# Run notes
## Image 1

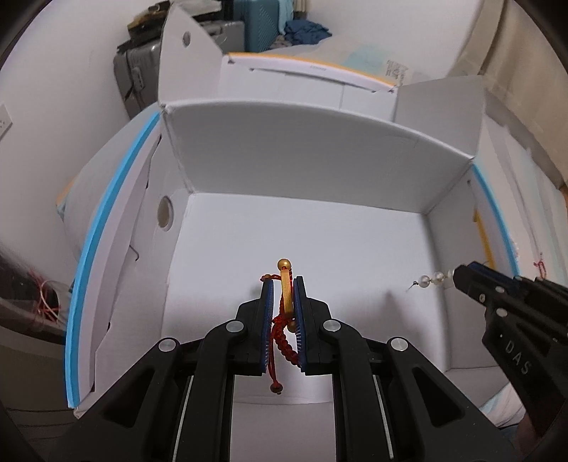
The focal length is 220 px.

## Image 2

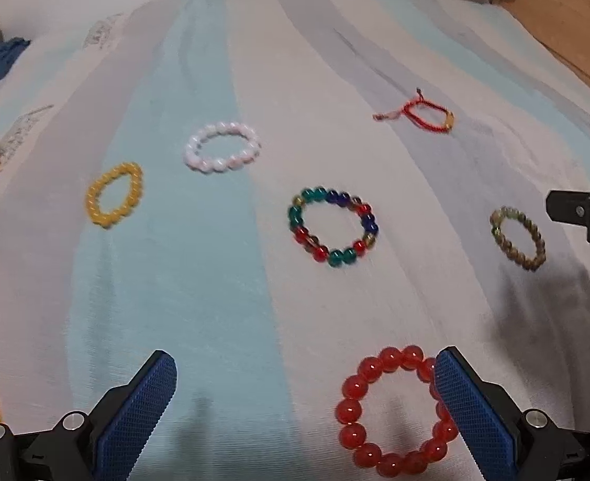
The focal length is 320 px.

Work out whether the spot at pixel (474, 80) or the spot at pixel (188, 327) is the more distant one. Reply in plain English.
Of the spot at pixel (474, 80) and the spot at pixel (188, 327), the more remote from the camera is the spot at pixel (474, 80).
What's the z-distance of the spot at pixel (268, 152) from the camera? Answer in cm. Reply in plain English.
Looking through the camera, the spot at pixel (268, 152) is about 27.9 cm away.
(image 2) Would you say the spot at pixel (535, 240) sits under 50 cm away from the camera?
yes
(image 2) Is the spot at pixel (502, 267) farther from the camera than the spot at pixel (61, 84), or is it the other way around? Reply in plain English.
Between the spot at pixel (502, 267) and the spot at pixel (61, 84), the object deeper in the scene is the spot at pixel (61, 84).
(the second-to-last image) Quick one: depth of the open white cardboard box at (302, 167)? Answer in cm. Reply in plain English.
Relative to the camera, the open white cardboard box at (302, 167) sits at a depth of 21.4 cm.
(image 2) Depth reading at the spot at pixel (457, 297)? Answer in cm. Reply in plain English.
From the lens, the spot at pixel (457, 297) is about 19.5 cm away.
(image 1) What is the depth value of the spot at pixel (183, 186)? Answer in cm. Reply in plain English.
The camera is separated from the spot at pixel (183, 186) by 22.6 cm.
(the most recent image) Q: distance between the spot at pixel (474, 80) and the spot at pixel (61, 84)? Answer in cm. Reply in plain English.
Straight-line distance, the spot at pixel (474, 80) to the spot at pixel (61, 84): 79.3 cm.
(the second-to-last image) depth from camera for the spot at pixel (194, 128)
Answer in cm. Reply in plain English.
The camera is separated from the spot at pixel (194, 128) by 16.7 cm.
